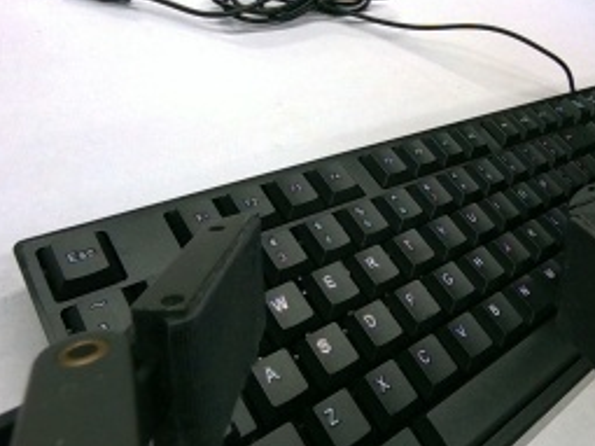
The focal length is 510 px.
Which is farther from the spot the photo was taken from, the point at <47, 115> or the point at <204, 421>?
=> The point at <47, 115>.
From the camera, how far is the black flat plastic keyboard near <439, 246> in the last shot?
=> Approximately 19.4 cm.
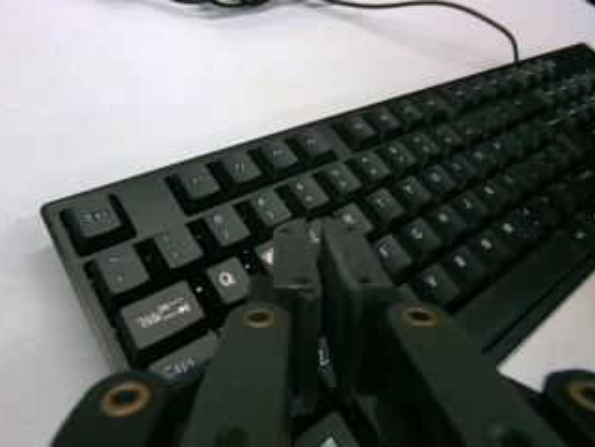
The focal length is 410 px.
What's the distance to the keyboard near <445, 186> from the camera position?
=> Approximately 18.9 cm.
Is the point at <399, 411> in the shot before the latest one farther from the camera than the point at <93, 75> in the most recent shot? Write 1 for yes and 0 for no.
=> 0
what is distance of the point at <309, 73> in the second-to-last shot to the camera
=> Approximately 28.7 cm.
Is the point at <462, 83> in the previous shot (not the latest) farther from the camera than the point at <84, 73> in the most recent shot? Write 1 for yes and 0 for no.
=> 1
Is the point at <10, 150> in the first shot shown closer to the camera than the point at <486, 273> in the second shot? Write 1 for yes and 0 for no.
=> 0
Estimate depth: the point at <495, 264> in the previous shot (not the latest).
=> Approximately 19.3 cm.
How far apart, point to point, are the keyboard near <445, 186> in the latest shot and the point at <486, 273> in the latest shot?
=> Approximately 4.3 cm.
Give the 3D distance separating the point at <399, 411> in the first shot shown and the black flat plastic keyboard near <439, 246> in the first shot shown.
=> Approximately 7.0 cm.
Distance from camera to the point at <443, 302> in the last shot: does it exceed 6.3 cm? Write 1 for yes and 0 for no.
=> 1
